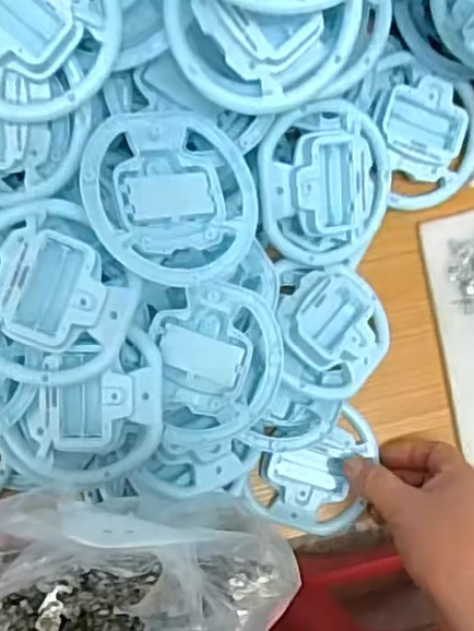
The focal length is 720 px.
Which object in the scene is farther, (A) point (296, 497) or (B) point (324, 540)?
(B) point (324, 540)

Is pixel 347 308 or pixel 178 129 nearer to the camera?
pixel 178 129

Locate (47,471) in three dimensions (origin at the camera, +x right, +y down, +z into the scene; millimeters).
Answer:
(-115, 94, 424)

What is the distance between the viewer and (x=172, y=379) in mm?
440

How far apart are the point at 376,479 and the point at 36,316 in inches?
9.26

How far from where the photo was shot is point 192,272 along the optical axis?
0.433 meters

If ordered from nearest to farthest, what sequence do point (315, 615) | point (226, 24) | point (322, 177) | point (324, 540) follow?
point (226, 24), point (322, 177), point (315, 615), point (324, 540)

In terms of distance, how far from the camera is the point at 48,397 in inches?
16.28

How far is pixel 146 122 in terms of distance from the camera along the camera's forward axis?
0.435m

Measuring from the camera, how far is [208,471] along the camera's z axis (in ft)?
1.529

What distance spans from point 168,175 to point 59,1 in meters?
0.104

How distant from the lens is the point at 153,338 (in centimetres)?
44.3

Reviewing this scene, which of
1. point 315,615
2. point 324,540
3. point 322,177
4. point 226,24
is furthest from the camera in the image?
point 324,540

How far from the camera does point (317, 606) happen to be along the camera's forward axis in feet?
3.199

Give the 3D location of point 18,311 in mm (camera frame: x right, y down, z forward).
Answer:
(-120, -1, 397)

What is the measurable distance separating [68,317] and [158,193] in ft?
0.308

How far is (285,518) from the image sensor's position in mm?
503

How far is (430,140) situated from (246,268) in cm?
17.4

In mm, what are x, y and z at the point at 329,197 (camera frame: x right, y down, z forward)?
(61, -76, 496)

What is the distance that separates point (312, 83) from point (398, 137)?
0.378ft

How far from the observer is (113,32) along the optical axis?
40.9cm

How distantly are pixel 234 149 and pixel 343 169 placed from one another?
0.080 m

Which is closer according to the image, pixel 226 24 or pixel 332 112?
pixel 226 24
